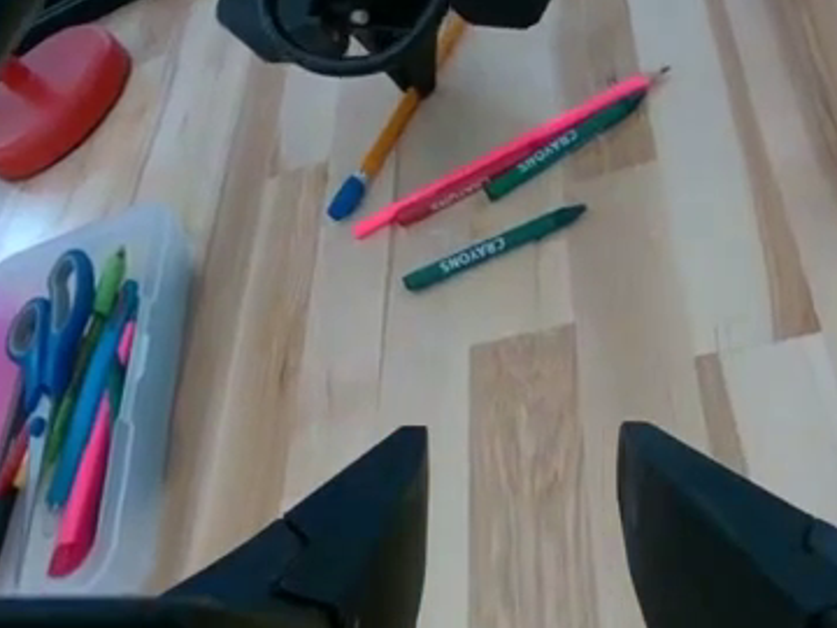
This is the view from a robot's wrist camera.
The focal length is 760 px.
**If the photo were flipped upside down, which of the short green crayon at (494, 250) or the pink pencil at (512, 150) would end up nearer the top edge?**
the short green crayon

**For a loop over y counting down from height-1 in top-left-origin pixel coordinates, which is reached first, the pink pencil at (512, 150) or the short green crayon at (494, 250)?**
the short green crayon

